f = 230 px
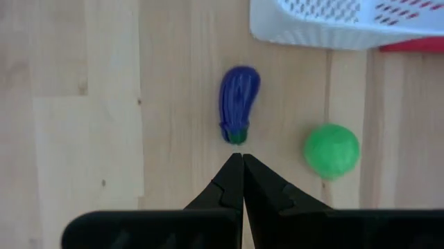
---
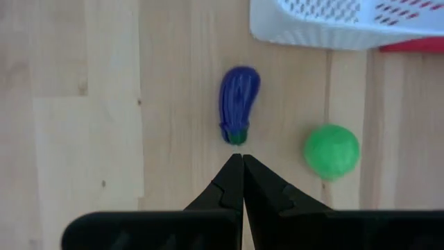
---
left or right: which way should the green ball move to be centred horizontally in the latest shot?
left
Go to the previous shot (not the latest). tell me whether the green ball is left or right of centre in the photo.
right
